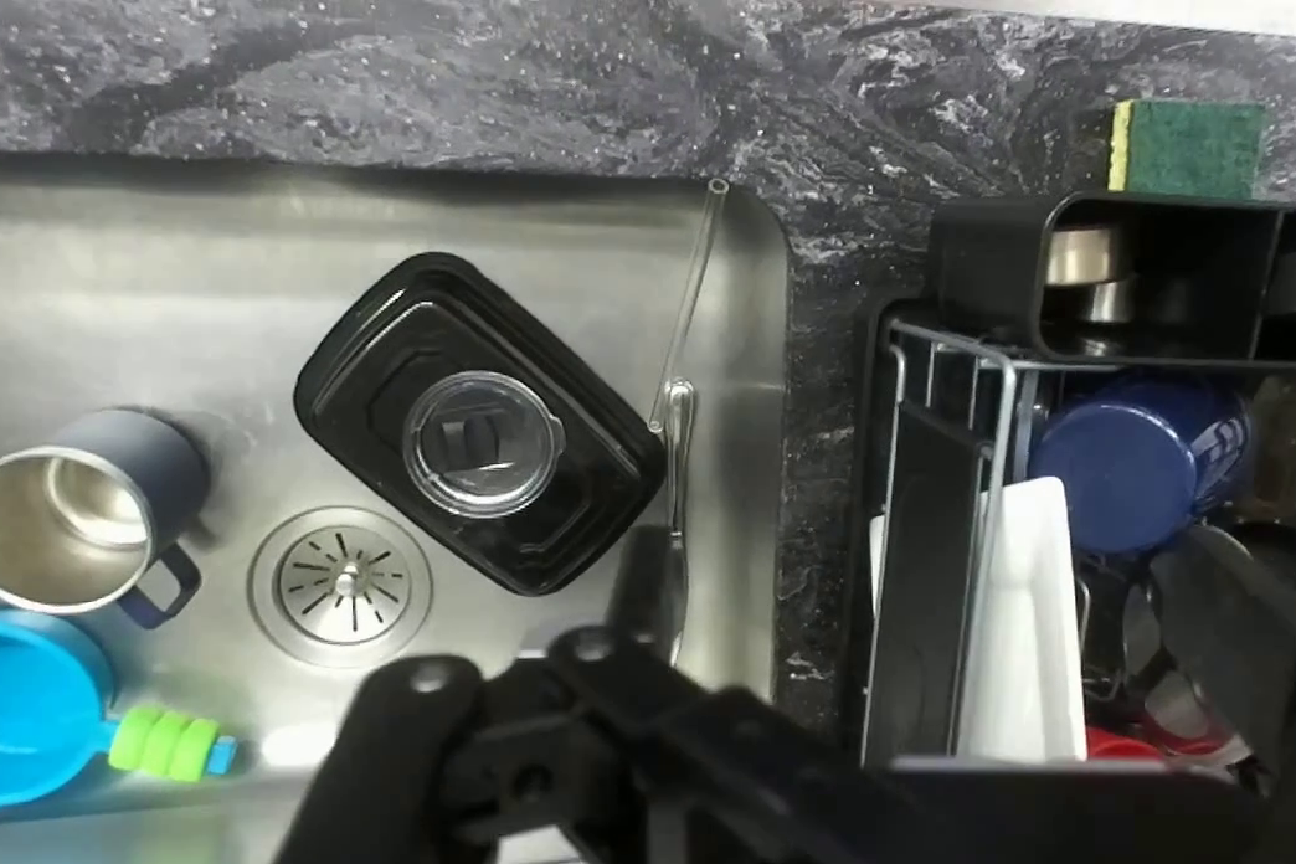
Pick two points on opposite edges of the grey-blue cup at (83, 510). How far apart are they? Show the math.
Actual span ≈ 11.2 cm
Edge pixels: (74, 613), (92, 413)
Span in pixels = √((92 - 74)² + (613 - 413)²) = 201 px
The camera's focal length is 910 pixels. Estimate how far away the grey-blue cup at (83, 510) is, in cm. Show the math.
Depth = focal length · actual span / span in pixels = 910 · 11.2 / 201 = 50.7 cm
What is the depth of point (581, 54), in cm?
42.4
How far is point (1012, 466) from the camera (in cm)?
34.6
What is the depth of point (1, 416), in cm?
54.1
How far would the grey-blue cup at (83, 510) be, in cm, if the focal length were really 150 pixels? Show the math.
Depth = focal length · actual span / span in pixels = 150 · 11.2 / 201 = 8.4 cm
